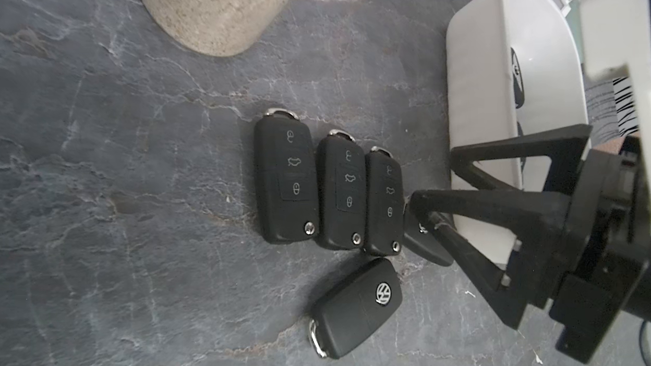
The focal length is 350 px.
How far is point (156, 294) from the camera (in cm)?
15.3
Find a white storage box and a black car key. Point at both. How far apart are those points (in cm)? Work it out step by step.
White storage box: at (509, 57), depth ≈ 26.6 cm
Black car key: at (283, 142), depth ≈ 18.6 cm
Offset in the image plane ≈ 17.2 cm
Depth offset = 26.6 − 18.6 = 8.0 cm
Straight-line distance = √(offset in the image plane² + depth offset²) = √(17.2² + 8.0²) = 19.0 cm
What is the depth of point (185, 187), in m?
0.17
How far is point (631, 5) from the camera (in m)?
0.12
